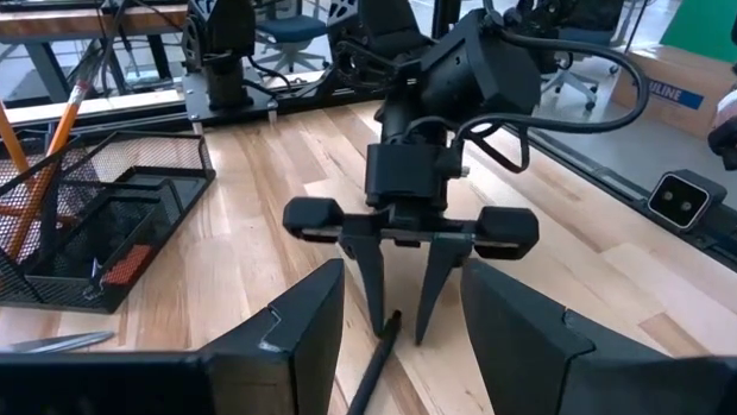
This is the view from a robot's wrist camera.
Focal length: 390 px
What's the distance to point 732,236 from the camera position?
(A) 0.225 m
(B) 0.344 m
B
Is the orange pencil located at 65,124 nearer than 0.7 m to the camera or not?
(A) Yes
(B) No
A
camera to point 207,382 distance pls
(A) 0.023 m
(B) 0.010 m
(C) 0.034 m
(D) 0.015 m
C
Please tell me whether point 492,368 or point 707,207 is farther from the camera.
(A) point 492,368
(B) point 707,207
B
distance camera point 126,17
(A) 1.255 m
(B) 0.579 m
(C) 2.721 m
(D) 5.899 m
A
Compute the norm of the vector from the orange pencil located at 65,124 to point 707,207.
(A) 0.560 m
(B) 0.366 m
A
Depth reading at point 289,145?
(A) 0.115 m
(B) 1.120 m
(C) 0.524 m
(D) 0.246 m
C
